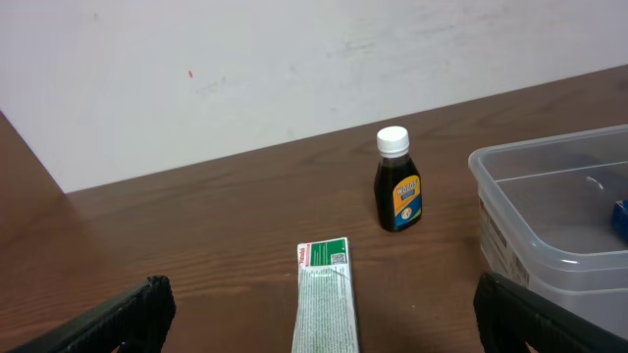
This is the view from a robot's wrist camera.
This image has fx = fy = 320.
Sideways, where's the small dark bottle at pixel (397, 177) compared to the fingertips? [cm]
Right 8.1 cm

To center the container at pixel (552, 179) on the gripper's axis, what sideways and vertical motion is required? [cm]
Right 20.9 cm; down 5.2 cm

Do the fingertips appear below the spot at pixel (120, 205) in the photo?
Yes

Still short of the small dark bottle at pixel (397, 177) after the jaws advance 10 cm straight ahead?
Yes

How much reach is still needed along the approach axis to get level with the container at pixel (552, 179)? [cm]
17.9 cm

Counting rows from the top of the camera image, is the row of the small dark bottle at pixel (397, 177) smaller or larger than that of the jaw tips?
Smaller

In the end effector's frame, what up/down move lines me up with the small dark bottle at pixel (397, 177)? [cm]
Down 6.7 cm

